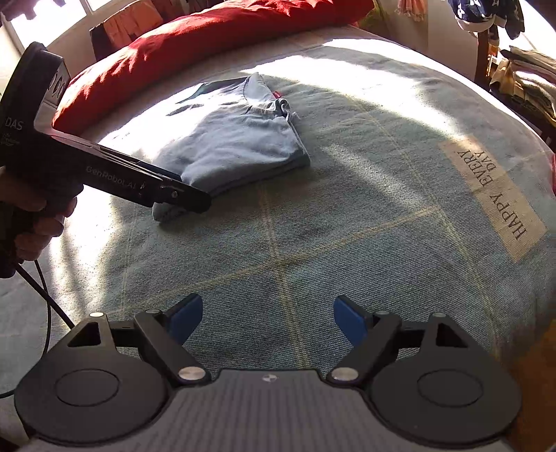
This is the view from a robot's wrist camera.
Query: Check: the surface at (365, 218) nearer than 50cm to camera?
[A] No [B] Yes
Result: [B]
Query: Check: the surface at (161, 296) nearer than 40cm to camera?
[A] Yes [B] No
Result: [A]
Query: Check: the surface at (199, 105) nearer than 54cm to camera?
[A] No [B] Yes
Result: [B]
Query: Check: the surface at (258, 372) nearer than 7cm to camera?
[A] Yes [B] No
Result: [A]
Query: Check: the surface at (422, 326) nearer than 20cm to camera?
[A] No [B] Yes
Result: [B]
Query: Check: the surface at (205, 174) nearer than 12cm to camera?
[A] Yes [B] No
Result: [B]
